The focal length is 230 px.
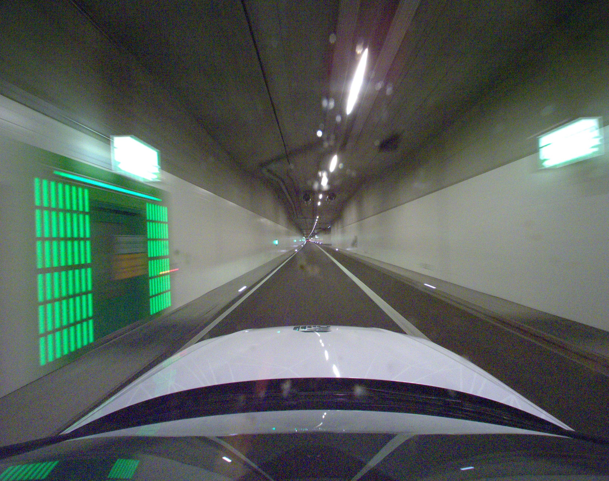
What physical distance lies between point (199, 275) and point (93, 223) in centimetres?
312

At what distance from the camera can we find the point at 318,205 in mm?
29408

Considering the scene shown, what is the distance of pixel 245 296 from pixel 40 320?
3.96 metres

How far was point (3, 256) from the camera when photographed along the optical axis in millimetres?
2296

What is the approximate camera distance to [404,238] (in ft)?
35.5

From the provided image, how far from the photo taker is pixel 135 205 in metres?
4.07

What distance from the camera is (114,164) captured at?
367 cm

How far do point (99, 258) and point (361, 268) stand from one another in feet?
32.2

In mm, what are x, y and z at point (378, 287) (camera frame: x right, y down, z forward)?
(2138, 1453, 6956)

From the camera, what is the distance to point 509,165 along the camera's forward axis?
4962mm

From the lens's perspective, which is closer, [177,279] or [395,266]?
[177,279]

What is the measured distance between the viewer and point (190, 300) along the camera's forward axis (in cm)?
571

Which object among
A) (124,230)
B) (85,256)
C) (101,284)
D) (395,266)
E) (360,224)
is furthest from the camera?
(360,224)

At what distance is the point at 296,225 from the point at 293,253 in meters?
28.5

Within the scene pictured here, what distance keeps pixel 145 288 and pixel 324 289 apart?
4398mm

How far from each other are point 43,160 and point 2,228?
2.95 ft

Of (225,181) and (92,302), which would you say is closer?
(92,302)

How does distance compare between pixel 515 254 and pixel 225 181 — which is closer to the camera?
pixel 515 254

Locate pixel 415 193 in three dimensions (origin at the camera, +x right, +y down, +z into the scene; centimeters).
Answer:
(443, -187, 949)

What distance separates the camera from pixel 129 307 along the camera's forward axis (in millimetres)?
3910

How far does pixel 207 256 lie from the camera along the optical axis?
266 inches

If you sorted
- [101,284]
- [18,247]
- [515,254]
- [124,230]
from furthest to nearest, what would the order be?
[515,254] → [124,230] → [101,284] → [18,247]

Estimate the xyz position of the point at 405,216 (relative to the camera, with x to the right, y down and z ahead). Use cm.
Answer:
(449, -105, 1053)
